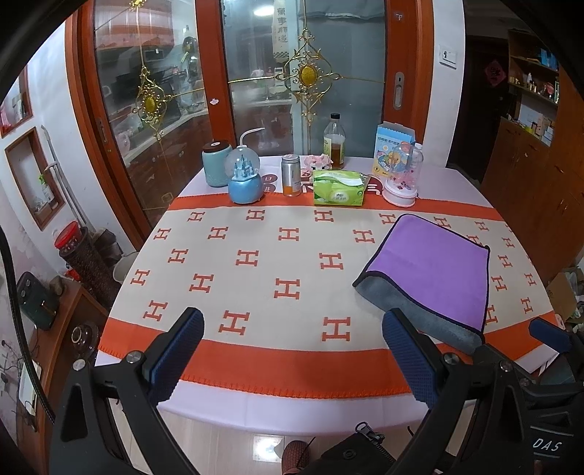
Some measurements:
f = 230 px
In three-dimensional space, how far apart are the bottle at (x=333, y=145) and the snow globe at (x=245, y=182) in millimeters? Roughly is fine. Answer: Approximately 328 millimeters.
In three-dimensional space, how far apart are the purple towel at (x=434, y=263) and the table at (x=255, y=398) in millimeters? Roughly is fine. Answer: Approximately 442 millimeters.
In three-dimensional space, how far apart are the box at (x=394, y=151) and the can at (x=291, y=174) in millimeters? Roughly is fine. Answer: Approximately 295 millimeters.
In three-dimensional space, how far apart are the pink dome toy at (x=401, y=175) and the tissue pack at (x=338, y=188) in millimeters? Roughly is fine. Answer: Approximately 188 millimeters.
